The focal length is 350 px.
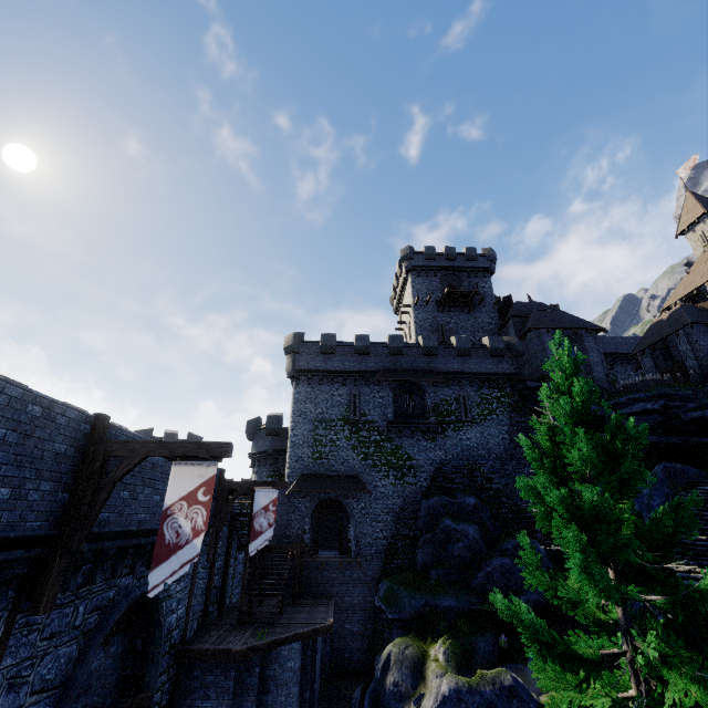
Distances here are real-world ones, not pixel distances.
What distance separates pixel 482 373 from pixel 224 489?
22842 millimetres

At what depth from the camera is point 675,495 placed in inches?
784

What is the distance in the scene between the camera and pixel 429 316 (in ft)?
132

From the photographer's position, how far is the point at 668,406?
24672 millimetres

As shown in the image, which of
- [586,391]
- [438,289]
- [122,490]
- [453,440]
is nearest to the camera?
[586,391]

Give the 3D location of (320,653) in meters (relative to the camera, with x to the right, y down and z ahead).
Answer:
(-1.93, 17.14, 20.28)

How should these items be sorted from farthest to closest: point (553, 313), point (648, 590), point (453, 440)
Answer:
point (553, 313)
point (453, 440)
point (648, 590)

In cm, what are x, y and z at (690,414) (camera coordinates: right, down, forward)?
(2270, 406, 2386)

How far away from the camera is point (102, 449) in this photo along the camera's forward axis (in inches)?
323

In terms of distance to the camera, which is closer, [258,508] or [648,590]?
[648,590]

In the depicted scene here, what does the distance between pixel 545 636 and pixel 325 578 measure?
75.4 ft

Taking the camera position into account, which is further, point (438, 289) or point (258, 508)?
point (438, 289)

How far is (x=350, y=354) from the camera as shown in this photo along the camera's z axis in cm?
3125

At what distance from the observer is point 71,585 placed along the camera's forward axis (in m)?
8.38

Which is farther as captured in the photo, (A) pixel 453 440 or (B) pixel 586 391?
(A) pixel 453 440

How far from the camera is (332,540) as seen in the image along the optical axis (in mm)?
30672

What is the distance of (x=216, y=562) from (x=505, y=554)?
1648 cm

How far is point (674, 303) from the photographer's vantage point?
38.0 meters

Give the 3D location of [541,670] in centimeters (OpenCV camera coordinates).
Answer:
(319, 539, 602)

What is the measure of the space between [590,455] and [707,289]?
4365 centimetres

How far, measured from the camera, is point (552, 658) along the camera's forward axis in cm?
474

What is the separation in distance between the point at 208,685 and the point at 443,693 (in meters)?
9.21

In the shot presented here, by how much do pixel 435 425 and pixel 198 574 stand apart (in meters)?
19.1
